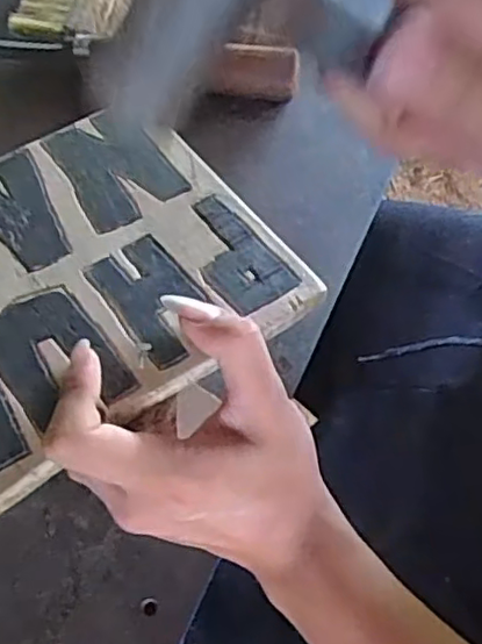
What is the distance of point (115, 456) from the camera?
0.256 meters

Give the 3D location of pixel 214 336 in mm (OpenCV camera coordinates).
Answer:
(-11, 7, 284)

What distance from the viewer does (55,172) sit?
342 mm

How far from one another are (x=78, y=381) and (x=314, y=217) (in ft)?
0.767

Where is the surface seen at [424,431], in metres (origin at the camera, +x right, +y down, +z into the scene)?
(0.093, 0.057, 0.366)

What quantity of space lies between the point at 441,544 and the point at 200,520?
0.118 meters

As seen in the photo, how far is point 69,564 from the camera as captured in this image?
0.329 metres

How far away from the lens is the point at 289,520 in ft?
0.966

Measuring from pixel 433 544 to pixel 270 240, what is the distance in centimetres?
15.8

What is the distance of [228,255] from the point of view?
0.324m

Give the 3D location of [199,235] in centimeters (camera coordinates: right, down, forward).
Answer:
(-1.9, -3.8, 32.7)

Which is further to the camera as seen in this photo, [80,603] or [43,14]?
[43,14]

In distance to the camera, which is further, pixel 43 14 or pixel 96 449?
pixel 43 14

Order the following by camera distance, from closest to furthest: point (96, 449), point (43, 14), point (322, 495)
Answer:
point (96, 449)
point (322, 495)
point (43, 14)

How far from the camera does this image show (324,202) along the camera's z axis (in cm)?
46.0

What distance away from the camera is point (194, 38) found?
0.159 meters

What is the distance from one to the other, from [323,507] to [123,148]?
0.195 m

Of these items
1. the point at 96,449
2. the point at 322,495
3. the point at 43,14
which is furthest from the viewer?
the point at 43,14

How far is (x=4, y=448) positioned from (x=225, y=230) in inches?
5.43

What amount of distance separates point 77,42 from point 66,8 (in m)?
0.054

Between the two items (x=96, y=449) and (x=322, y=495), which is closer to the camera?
(x=96, y=449)

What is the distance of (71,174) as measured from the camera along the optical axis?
13.47 inches

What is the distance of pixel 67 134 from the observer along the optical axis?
1.171ft
